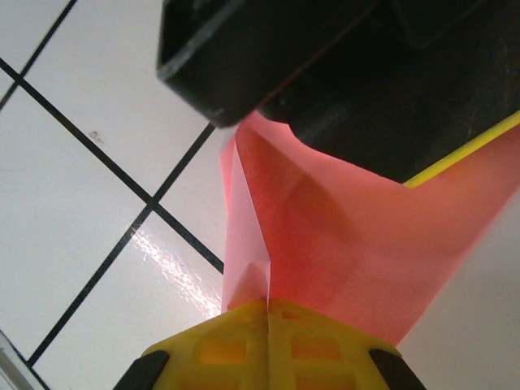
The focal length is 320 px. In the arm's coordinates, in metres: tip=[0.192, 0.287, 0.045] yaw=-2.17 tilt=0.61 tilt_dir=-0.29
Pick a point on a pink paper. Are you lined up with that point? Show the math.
Pink paper: at (363, 248)
Where the gripper would land if lowered straight down: (285, 294)
Offset right in the image ≈ 0.030 m
Offset up in the image ≈ 0.018 m
Image right, in the arm's axes = (cos(yaw), sin(yaw)) = (cos(-2.17), sin(-2.17)) = (-0.564, -0.826)
Image up, in the arm's axes = (-sin(yaw), cos(yaw)) = (0.826, -0.564)
Move = offset right × image right + offset up × image up = 0.030 × (-0.564, -0.826) + 0.018 × (0.826, -0.564) = (-0.002, -0.035) m
Target = tip + move = (0.192, 0.287) + (-0.002, -0.035) = (0.190, 0.252) m
Length of the move = √((-0.002)² + (-0.035)²) = 0.035 m
Lined up (within 0.02 m)? 0.035 ≥ 0.02, so no
